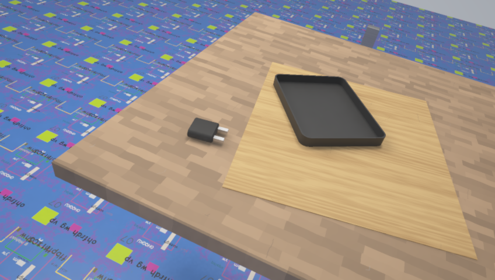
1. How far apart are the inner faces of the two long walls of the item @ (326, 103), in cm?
13.6
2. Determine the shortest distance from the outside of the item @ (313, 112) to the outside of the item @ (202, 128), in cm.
10.4
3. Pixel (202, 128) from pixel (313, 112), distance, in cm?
19.8
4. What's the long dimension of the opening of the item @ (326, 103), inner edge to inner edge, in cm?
17.7
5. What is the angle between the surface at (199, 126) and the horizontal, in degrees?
0
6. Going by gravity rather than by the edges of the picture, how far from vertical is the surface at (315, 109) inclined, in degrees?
90
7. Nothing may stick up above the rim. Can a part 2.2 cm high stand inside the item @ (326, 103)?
nope
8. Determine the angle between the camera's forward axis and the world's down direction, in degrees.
51
